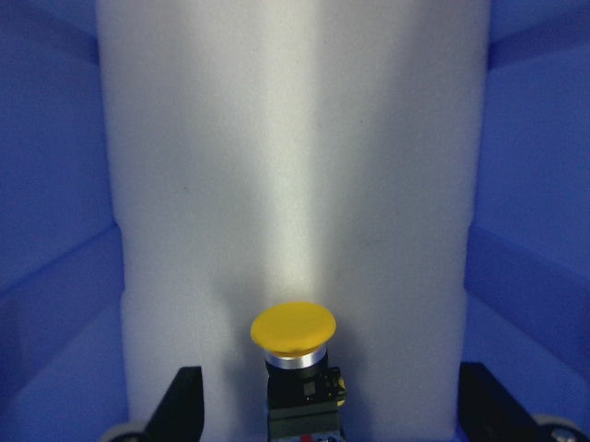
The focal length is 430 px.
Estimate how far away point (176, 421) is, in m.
0.116
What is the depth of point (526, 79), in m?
0.168
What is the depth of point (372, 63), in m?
0.195
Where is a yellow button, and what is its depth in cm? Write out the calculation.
Location: (291, 329)
Endpoints: (251, 329), (335, 329)
Apparent span = 335 - 251 = 84 px
True span: about 3.8 cm
Depth = focal length * true span / apparent span = 430 * 3.8 / 84 = 19.5 cm
